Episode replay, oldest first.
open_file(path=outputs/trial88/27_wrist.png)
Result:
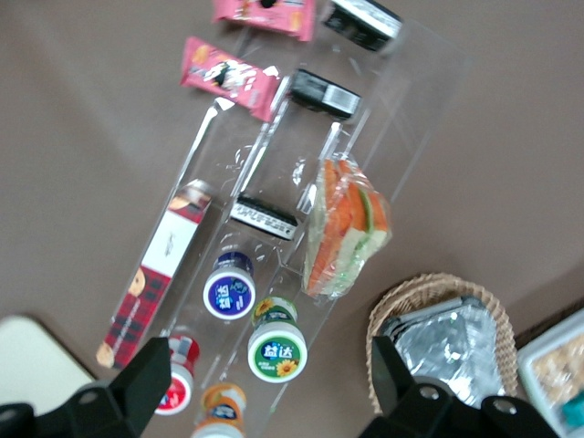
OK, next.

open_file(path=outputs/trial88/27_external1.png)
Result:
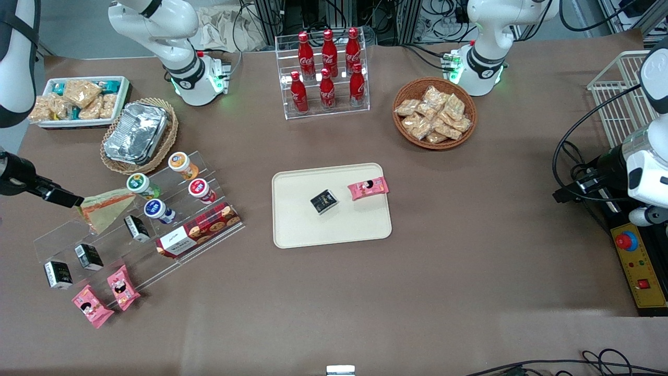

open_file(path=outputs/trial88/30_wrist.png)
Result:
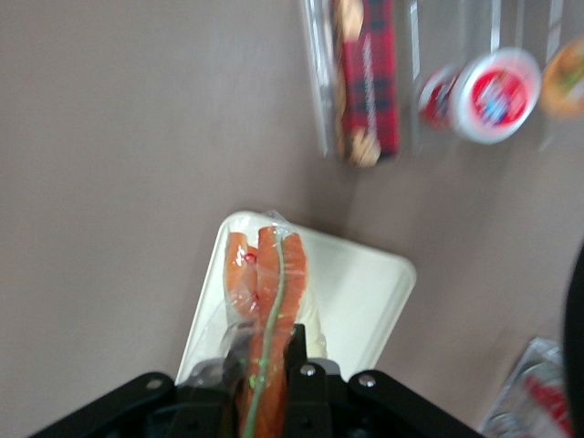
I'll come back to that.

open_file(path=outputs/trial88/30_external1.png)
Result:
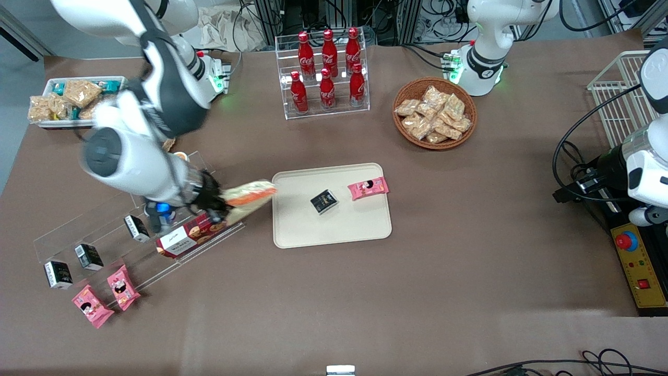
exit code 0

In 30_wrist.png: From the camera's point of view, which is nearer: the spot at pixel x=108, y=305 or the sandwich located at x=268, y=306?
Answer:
sandwich located at x=268, y=306
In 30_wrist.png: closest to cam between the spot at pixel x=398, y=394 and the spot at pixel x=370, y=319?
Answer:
spot at pixel x=398, y=394
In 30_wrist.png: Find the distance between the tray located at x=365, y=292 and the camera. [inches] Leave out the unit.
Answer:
18.9
